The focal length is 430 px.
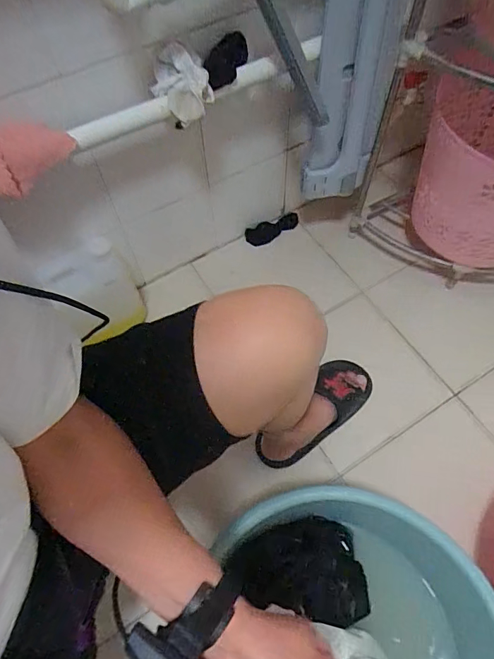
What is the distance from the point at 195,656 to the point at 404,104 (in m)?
1.024

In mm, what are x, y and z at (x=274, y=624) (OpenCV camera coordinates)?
(24, 254, 369)

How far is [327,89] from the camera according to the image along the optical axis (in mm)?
887

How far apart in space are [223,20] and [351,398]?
2.207ft

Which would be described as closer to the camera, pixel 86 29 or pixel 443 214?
pixel 86 29

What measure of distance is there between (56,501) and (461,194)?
79.9 cm

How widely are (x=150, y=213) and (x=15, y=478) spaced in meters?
0.705

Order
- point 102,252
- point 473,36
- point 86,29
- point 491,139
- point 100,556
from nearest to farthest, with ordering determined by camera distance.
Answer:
1. point 100,556
2. point 86,29
3. point 473,36
4. point 102,252
5. point 491,139

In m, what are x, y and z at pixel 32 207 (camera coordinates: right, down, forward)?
(-0.364, -0.207, 0.727)

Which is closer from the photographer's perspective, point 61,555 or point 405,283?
point 61,555

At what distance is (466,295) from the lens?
1003 millimetres

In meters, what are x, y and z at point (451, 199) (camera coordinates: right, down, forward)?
(0.390, -0.249, 0.817)

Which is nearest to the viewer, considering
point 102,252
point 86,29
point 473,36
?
point 86,29

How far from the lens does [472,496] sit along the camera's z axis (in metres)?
0.851

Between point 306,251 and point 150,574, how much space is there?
834mm

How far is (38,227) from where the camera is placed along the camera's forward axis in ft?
2.446

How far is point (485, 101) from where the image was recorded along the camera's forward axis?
0.868 metres

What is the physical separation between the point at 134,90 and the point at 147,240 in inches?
14.80

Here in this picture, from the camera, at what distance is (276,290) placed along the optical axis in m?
0.424

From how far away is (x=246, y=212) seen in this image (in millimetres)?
1041

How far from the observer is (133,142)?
0.723 meters

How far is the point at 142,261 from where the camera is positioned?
39.41 inches

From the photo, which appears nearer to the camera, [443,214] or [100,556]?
[100,556]
